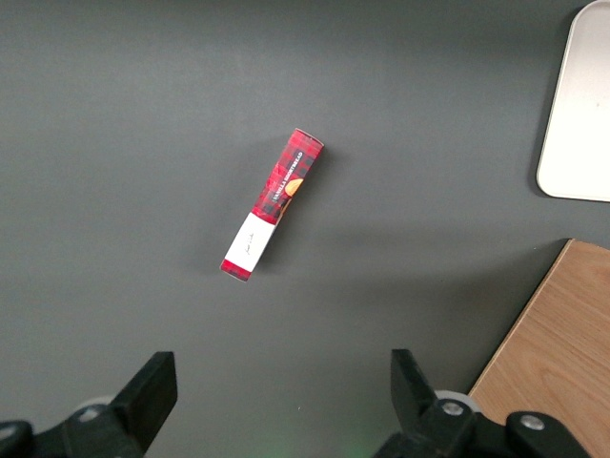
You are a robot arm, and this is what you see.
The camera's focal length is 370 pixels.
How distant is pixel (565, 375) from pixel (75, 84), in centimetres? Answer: Looks like 75.7 centimetres.
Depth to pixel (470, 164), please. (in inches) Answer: It's 21.0 inches away.
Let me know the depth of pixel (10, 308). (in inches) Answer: It's about 23.0 inches away.
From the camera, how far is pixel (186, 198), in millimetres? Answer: Somewhere near 545 millimetres.
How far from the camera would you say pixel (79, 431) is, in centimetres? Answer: About 9.1 centimetres from the camera.
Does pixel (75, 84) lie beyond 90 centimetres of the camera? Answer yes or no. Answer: no
